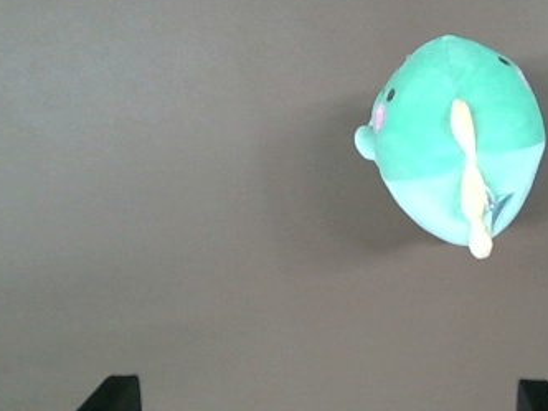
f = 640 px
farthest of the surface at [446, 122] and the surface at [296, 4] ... the surface at [296, 4]
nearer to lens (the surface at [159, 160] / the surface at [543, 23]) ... the surface at [543, 23]
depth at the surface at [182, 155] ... 0.565 meters
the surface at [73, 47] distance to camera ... 0.567 meters
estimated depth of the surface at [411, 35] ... 0.504 meters
